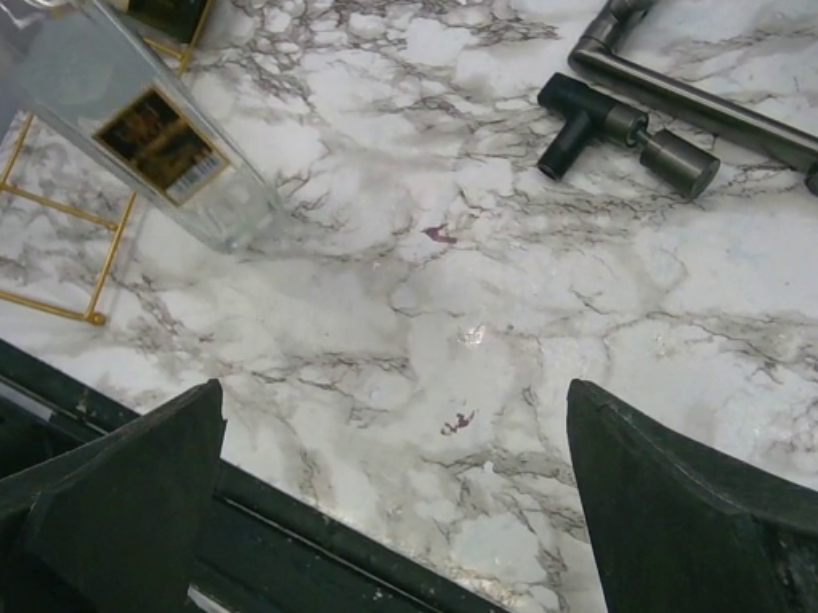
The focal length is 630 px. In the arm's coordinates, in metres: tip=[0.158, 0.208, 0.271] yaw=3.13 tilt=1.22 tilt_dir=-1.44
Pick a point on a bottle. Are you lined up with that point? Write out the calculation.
Bottle: at (36, 28)
Spot straight below the gripper: (565, 477)
Offset right in the image ≈ -0.196 m
Offset up in the image ≈ 0.200 m
Image right, in the arm's axes = (cos(yaw), sin(yaw)) = (cos(3.13), sin(3.13)) = (-1.000, 0.012)
Image up, in the arm's axes = (-sin(yaw), cos(yaw)) = (-0.012, -1.000)
Move = offset right × image right + offset up × image up = -0.196 × (-1.000, 0.012) + 0.200 × (-0.012, -1.000) = (0.194, -0.202) m
Goal = tip + move = (0.158, 0.208) + (0.194, -0.202) = (0.352, 0.006) m
Distance to move = √(0.194² + (-0.202)²) = 0.280 m
Lined up (within 0.02 m)? 0.280 ≥ 0.02, so no
